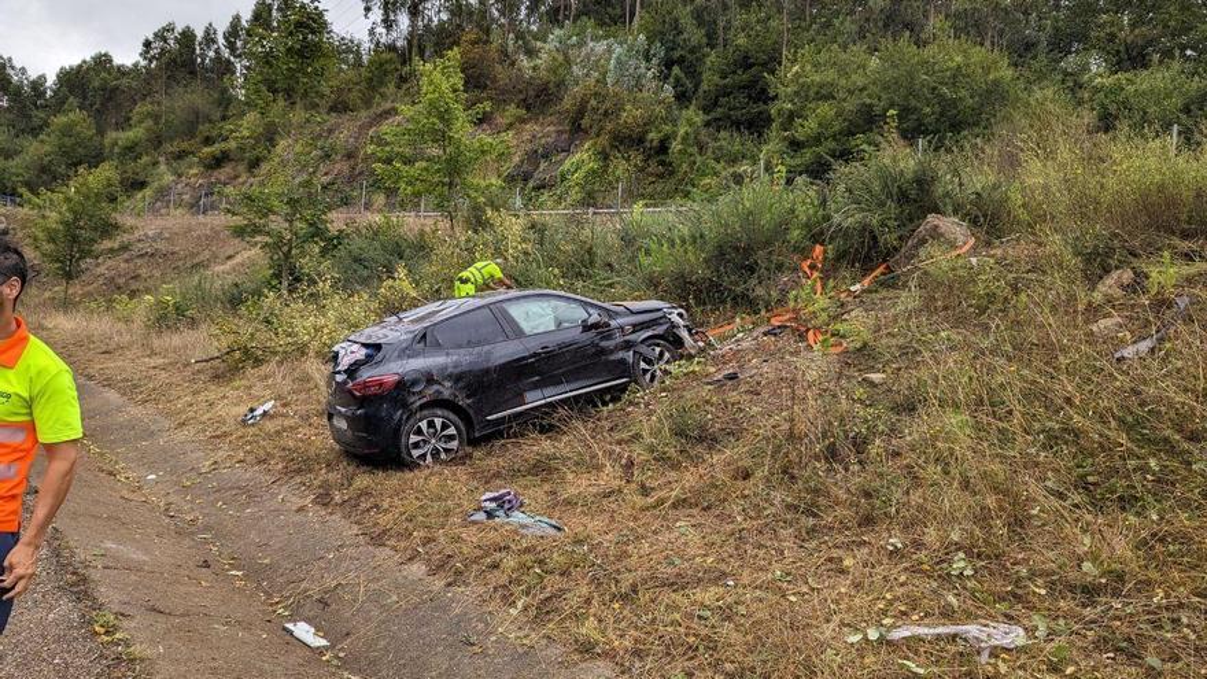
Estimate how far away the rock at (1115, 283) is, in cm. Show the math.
Endpoints: (1096, 294), (1134, 272)
Real size ≈ 39.6 cm
Size in pixels = √((1134 - 1096)² + (294 - 272)²) = 44 px
Focal length ≈ 830 px
Distance from the camera = focal length · real size / size in pixels = 830 · 39.6 / 44 = 747.0 cm
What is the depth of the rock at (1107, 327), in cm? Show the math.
Endpoints: (1090, 330), (1125, 322)
Real size ≈ 28.3 cm
Size in pixels = √((1125 - 1090)² + (330 - 322)²) = 36 px
Distance from the camera = focal length · real size / size in pixels = 830 · 28.3 / 36 = 652.5 cm
